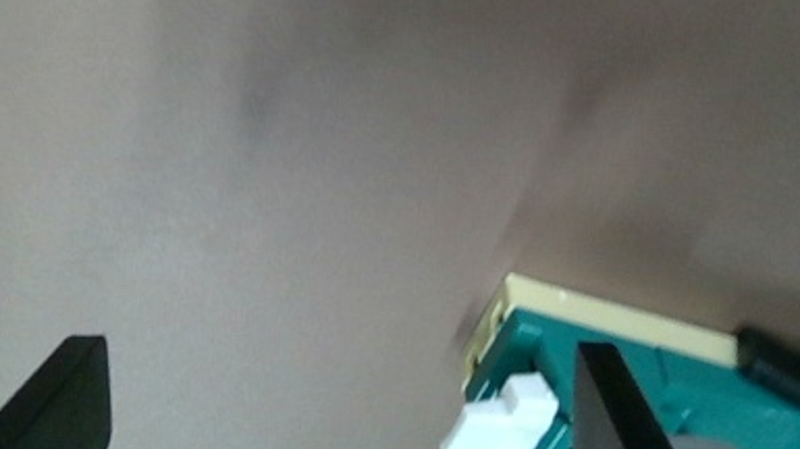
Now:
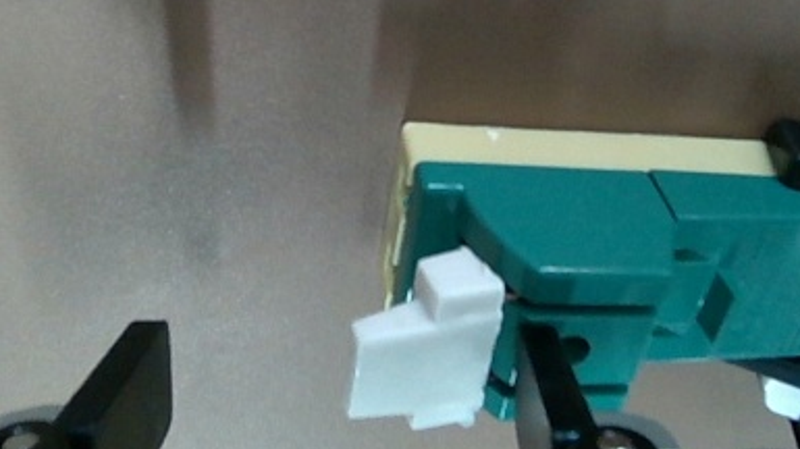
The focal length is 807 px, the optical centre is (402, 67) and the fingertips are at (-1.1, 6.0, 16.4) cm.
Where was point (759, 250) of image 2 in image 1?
[713, 415]
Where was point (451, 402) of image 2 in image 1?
out of view
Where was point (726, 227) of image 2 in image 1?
[696, 395]
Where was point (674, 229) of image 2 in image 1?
[663, 390]
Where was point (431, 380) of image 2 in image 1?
out of view
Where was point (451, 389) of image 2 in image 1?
out of view
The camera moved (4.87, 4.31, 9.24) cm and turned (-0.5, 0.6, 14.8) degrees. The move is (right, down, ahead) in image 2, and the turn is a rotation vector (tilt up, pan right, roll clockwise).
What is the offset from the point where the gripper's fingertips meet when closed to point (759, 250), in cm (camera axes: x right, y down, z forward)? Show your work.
Same point in image 1: (713, 415)
Lens distortion: small
Corrected for the turn = (713, 415) rotated by (0.5, -0.6, -14.8) degrees = (779, 316)
Shift in y = 316 - 250 = 66 px
Pixels from centre = 316 - 67 = 249 px
Depth = (focal length · move down - pixels from centre · move ahead) / shift = (807 · 4.31 - 249 · 9.24) / 66 = (3478.17 - 2300.76) / 66 = 1177.41 / 66 = 17.8 cm
Right of the camera = (x - centre x) · depth / focal length = (759 - 402) · 17.8 / 807 = 7.9 cm
Down from the camera = (y - centre y) · depth / focal length = (250 - 67) · 17.8 / 807 = 4.0 cm
From the fingertips = (right, down, depth) - fingertips = (7.9, 4.0, 17.8) - (-1.1, 6.0, 16.4) = (9.0, -2.0, 1.4) cm
If I closed now, would that point be between the fingertips? no
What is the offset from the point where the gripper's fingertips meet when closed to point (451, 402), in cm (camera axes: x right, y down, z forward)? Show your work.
Same point in image 1: out of view, so can't triangulate
Depth by eye ≈ 15.5 cm
Right of the camera = (x - centre x) · depth / focal length = (451 - 402) · 15.5 / 807 = 0.9 cm
Down from the camera = (y - centre y) · depth / focal length = (402 - 67) · 15.5 / 807 = 6.4 cm
From the fingertips = (right, down, depth) - fingertips = (0.9, 6.4, 15.5) - (-1.1, 6.0, 16.4) = (2.0, 0.4, -0.9) cm
If I closed now, would that point be between the fingertips? maybe
